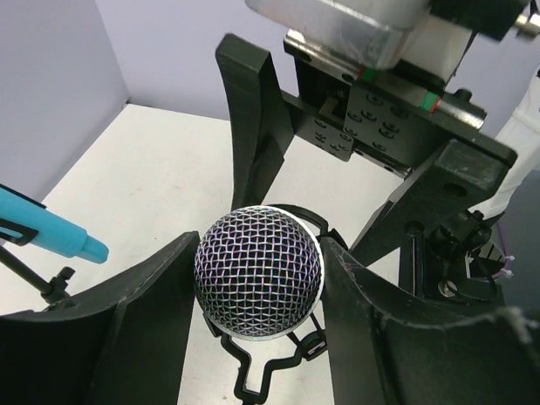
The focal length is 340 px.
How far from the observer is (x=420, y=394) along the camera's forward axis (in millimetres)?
54

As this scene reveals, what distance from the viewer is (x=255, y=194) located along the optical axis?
202mm

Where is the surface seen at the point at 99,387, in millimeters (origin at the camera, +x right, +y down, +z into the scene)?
(-34, 36, 66)

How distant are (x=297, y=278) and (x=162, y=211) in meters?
0.593

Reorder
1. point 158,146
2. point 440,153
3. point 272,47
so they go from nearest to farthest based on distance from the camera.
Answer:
1. point 440,153
2. point 272,47
3. point 158,146

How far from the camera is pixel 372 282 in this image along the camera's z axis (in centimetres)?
9.3

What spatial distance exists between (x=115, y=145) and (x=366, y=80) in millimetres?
778

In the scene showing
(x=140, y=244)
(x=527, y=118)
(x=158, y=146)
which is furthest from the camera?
(x=158, y=146)

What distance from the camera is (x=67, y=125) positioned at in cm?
73.1

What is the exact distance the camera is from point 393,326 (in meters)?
0.058

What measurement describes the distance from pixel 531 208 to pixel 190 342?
68.8 centimetres

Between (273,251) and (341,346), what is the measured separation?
38 millimetres

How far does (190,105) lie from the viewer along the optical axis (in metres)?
0.888

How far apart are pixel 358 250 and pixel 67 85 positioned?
2.486 ft

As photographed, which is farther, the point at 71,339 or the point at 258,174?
the point at 258,174

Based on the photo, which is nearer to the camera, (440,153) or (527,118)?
(440,153)

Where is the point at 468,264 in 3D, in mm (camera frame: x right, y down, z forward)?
(340, 107, 583)

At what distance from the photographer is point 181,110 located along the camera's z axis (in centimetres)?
91.1

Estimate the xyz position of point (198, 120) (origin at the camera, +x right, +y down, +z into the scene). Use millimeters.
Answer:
(-177, -204, 848)

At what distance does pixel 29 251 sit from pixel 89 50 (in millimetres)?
444

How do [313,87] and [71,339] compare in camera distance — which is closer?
[71,339]

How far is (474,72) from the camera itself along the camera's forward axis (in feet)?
2.157

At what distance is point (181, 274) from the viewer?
0.118 m
